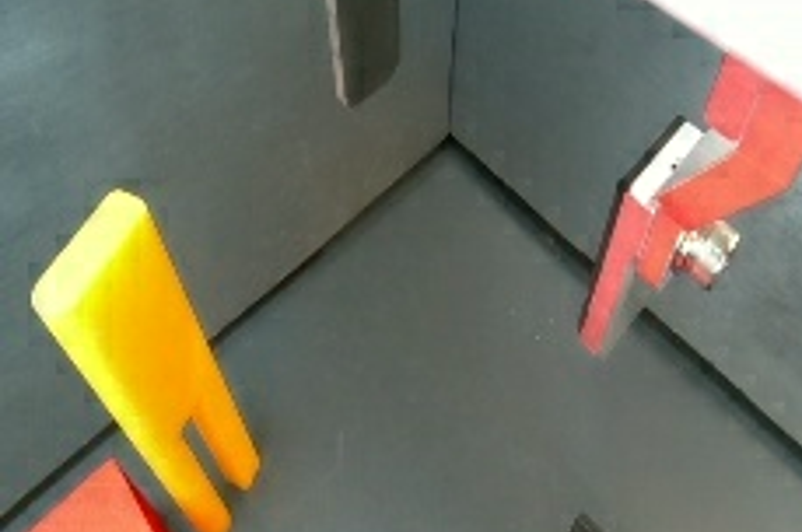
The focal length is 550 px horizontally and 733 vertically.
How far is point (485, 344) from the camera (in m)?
0.34
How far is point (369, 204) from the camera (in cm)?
38.7
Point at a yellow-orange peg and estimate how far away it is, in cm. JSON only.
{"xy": [117, 302], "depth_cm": 17.8}
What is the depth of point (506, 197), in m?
0.39
